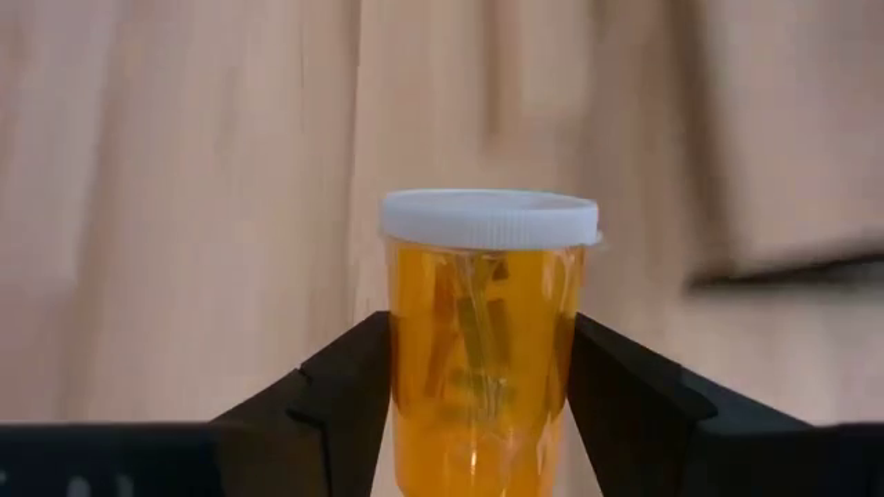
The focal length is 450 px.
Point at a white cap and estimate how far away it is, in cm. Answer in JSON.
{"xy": [486, 218], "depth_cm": 7.6}
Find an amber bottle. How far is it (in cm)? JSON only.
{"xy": [482, 344], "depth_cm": 8.2}
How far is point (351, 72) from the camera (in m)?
0.243
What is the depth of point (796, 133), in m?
0.198
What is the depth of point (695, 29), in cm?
25.4
